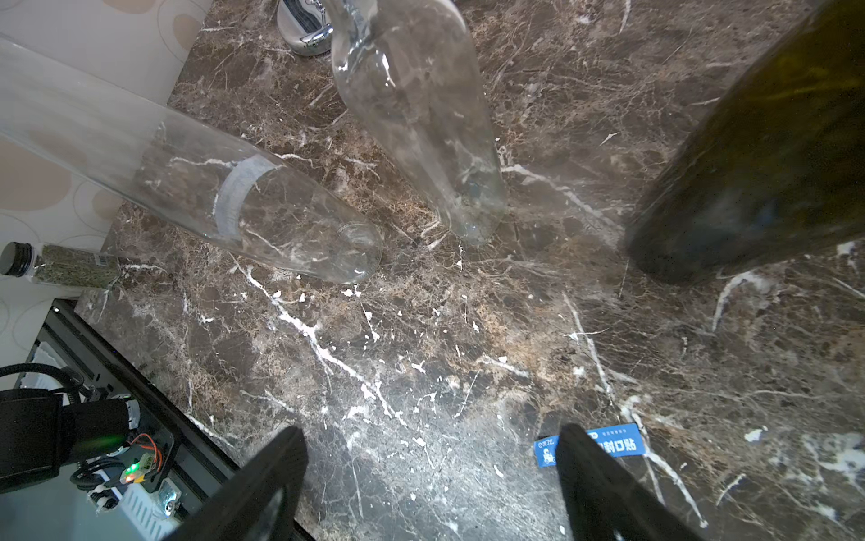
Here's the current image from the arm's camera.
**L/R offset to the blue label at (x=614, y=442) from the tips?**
Best guess: 14.0 cm to the right.

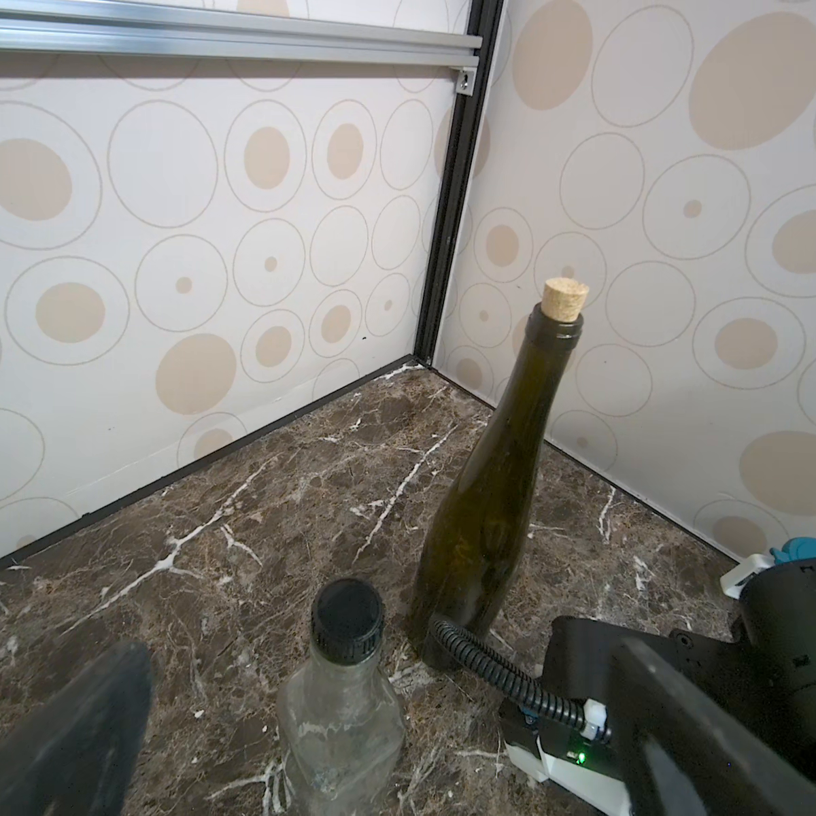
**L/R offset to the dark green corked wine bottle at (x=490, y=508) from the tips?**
Best guess: 7.9 cm to the right.

